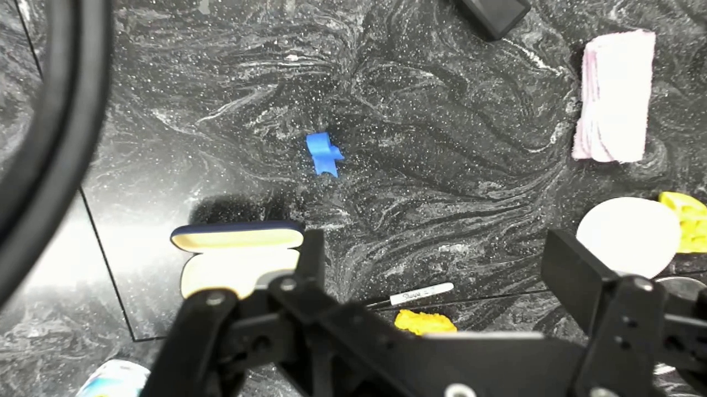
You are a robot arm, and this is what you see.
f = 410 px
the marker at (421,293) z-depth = 55 cm
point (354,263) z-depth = 54 cm
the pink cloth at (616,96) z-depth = 45 cm
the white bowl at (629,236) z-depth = 53 cm
